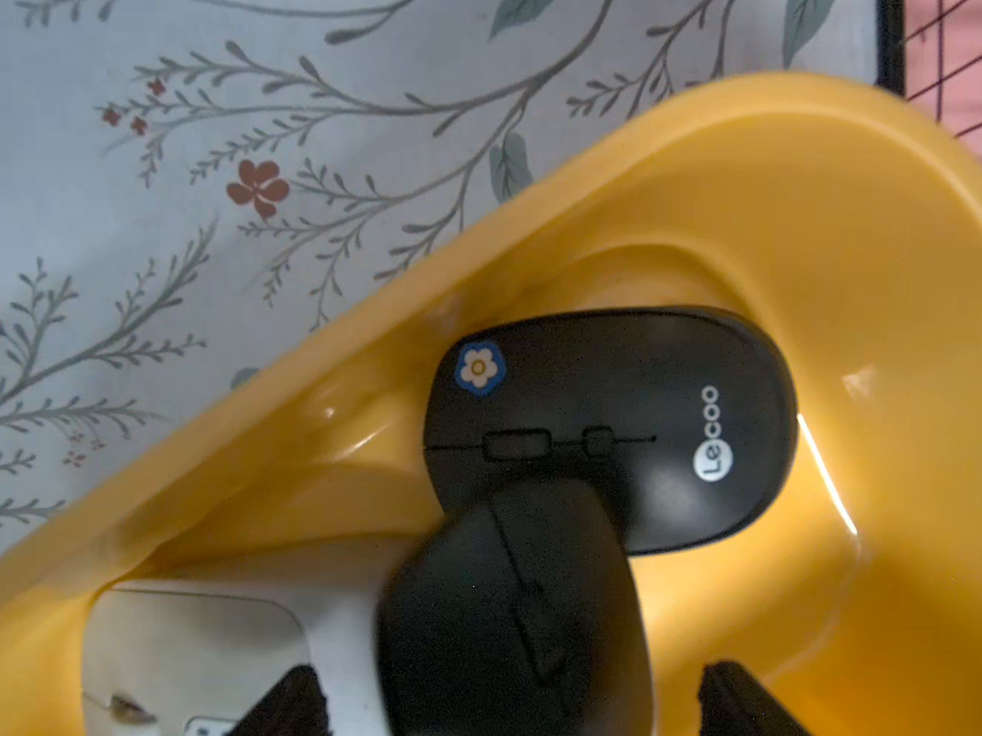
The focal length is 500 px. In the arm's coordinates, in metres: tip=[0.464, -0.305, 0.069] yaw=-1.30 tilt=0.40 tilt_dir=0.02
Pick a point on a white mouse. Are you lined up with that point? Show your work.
White mouse: pixel (198, 655)
Spot straight below the gripper: (507, 687)
Offset right in the picture ≈ -0.063 m
Offset up in the picture ≈ 0.001 m
Picture right, in the arm's axes = (cos(yaw), sin(yaw)) = (cos(-1.30), sin(-1.30)) = (0.267, -0.964)
Picture up, in the arm's axes = (-sin(yaw), cos(yaw)) = (0.964, 0.267)
Move = offset right · picture right + offset up · picture up = -0.063 · (0.267, -0.964) + 0.001 · (0.964, 0.267) = (-0.016, 0.061) m
Goal = tip + move = (0.464, -0.305) + (-0.016, 0.061) = (0.448, -0.244) m
Length of the move = √((-0.016)² + 0.061²) = 0.063 m
Lined up (within 0.02 m)? 0.063 ≥ 0.02, so no
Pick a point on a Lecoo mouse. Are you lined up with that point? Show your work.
Lecoo mouse: pixel (628, 424)
Spot straight below the gripper: (507, 687)
Offset right in the picture ≈ 0.029 m
Offset up in the picture ≈ 0.045 m
Picture right, in the arm's axes = (cos(yaw), sin(yaw)) = (cos(-1.30), sin(-1.30)) = (0.267, -0.964)
Picture up, in the arm's axes = (-sin(yaw), cos(yaw)) = (0.964, 0.267)
Move = offset right · picture right + offset up · picture up = 0.029 · (0.267, -0.964) + 0.045 · (0.964, 0.267) = (0.051, -0.016) m
Goal = tip + move = (0.464, -0.305) + (0.051, -0.016) = (0.515, -0.321) m
Length of the move = √(0.051² + (-0.016)²) = 0.053 m
Lined up (within 0.02 m)? 0.053 ≥ 0.02, so no
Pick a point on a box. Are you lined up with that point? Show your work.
Box: pixel (951, 218)
Spot straight below the gripper: (507, 687)
Offset right in the picture ≈ 0.074 m
Offset up in the picture ≈ 0.080 m
Picture right, in the arm's axes = (cos(yaw), sin(yaw)) = (cos(-1.30), sin(-1.30)) = (0.267, -0.964)
Picture up, in the arm's axes = (-sin(yaw), cos(yaw)) = (0.964, 0.267)
Move = offset right · picture right + offset up · picture up = 0.074 · (0.267, -0.964) + 0.080 · (0.964, 0.267) = (0.097, -0.050) m
Goal = tip + move = (0.464, -0.305) + (0.097, -0.050) = (0.561, -0.355) m
Length of the move = √(0.097² + (-0.050)²) = 0.109 m
Lined up (within 0.02 m)? 0.109 ≥ 0.02, so no
